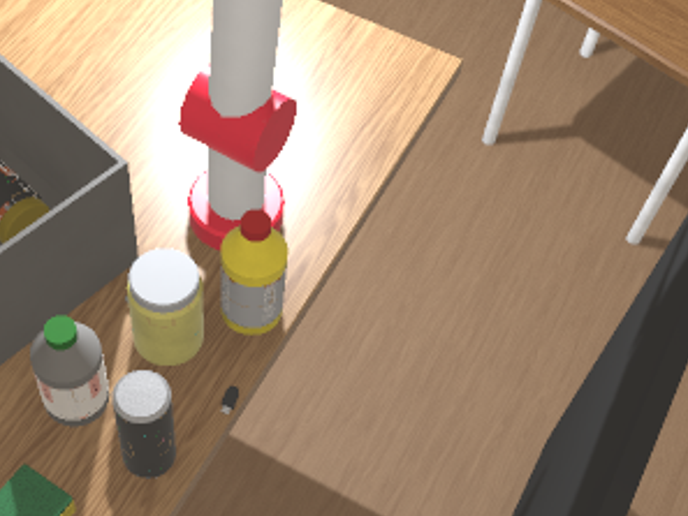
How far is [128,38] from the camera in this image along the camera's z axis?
136.8 centimetres

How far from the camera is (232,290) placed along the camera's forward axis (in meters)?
1.078

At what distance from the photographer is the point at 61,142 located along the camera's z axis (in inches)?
43.87

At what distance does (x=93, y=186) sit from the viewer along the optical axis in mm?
1018

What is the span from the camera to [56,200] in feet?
3.969

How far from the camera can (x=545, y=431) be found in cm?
202.0

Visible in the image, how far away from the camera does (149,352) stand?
108.4cm

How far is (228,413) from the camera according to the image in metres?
1.078

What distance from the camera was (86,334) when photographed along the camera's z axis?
3.269 feet
